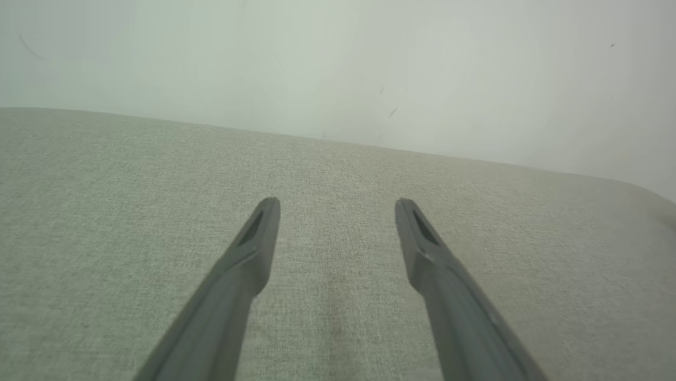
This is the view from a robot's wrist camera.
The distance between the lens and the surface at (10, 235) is 14.8 cm.
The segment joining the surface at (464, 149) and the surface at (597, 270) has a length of 40.9 cm.
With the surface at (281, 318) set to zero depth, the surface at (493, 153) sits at 48.4 cm.
